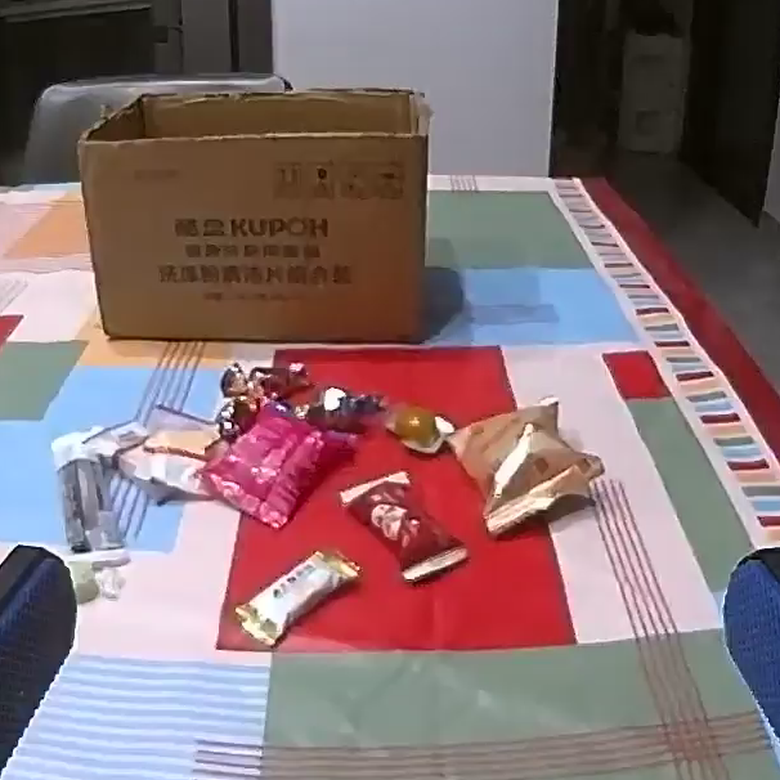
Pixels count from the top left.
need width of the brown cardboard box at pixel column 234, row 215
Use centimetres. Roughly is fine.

23

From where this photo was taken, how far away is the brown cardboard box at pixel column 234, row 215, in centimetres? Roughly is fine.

51

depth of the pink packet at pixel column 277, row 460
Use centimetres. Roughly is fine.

41

